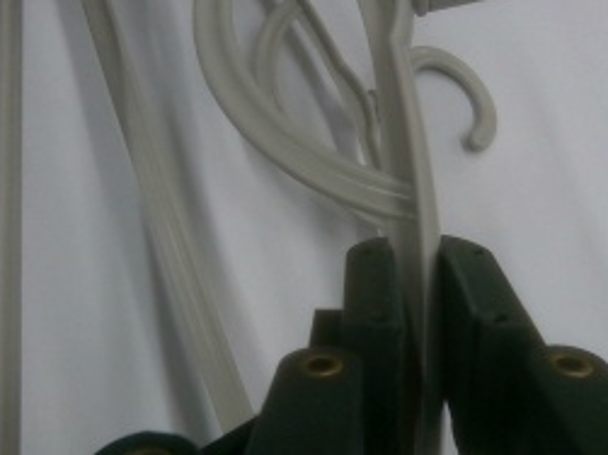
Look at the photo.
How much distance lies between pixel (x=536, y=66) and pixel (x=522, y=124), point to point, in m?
Estimated: 0.049 m.
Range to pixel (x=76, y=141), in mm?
Depth: 213 mm.
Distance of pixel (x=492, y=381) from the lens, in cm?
7.0 cm from the camera.
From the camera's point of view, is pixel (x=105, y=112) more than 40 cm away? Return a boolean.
False
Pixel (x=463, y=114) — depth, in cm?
27.5 cm from the camera.
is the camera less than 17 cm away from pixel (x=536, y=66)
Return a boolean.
False
